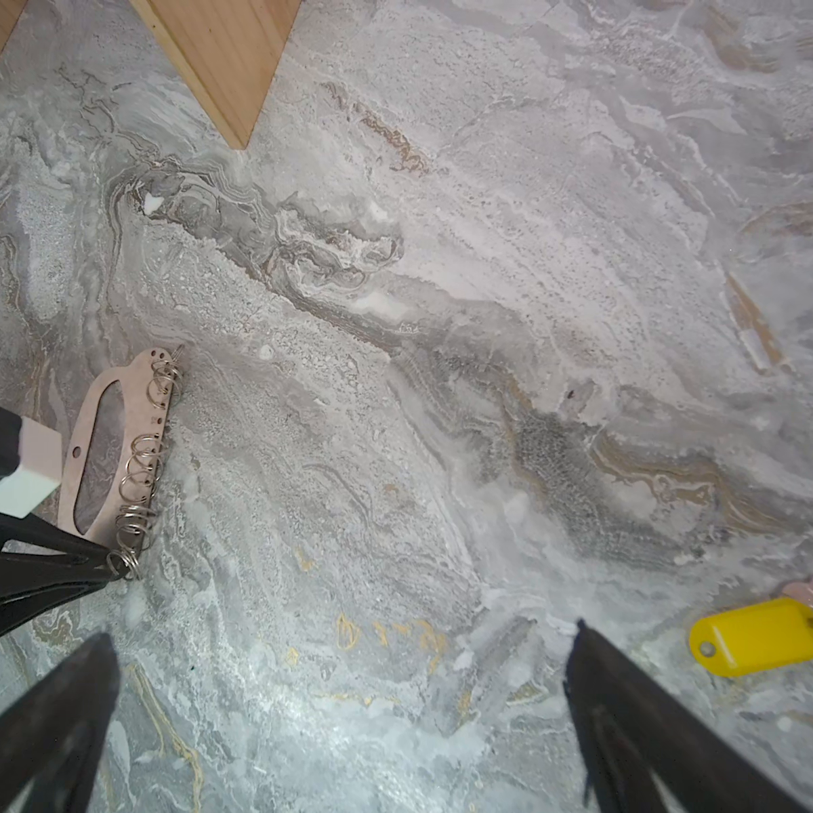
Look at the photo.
In this image, the yellow key tag seen at (763,636) sits on the gripper's right.
The approach-axis offset between the TCP and the yellow key tag seen at (763,636) is 6 cm.
